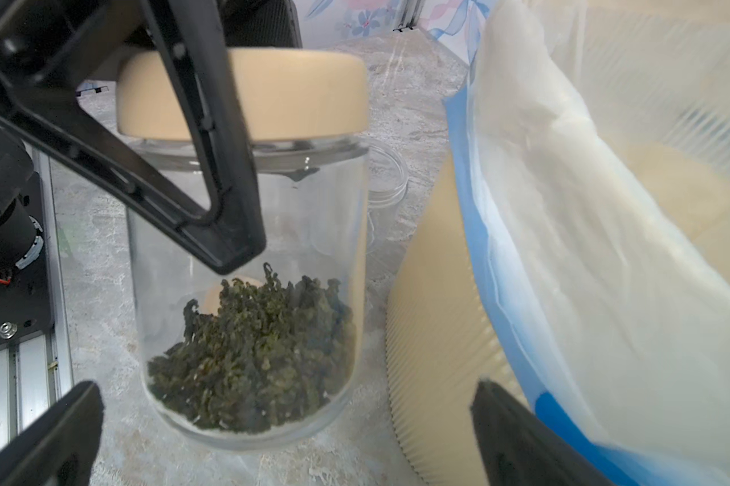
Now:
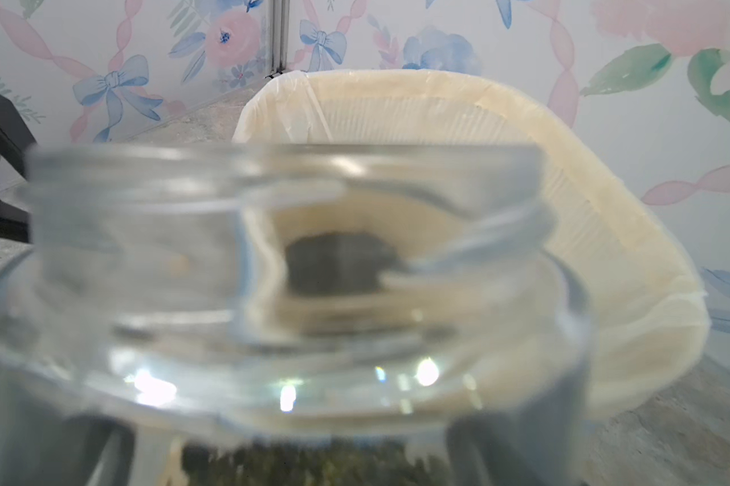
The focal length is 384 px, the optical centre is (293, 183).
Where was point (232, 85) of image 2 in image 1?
[355, 32]
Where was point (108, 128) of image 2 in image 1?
hidden
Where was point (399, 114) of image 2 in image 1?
[682, 51]
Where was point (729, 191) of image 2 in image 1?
out of view
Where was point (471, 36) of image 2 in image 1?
out of view
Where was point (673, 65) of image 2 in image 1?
out of view
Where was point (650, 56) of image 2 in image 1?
out of view
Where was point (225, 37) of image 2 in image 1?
out of view
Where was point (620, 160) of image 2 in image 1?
out of view
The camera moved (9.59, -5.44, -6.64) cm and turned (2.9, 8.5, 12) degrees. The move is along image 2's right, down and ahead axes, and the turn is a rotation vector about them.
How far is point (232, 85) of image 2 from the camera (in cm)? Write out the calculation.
Same point in image 1: (355, 32)
Lens distortion: small, but non-square pixels can throw off triangulation
Estimated depth ≈ 92.6 cm
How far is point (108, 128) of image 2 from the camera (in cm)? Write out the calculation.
Same point in image 1: hidden, so can't triangulate
Estimated depth ≈ 76.7 cm
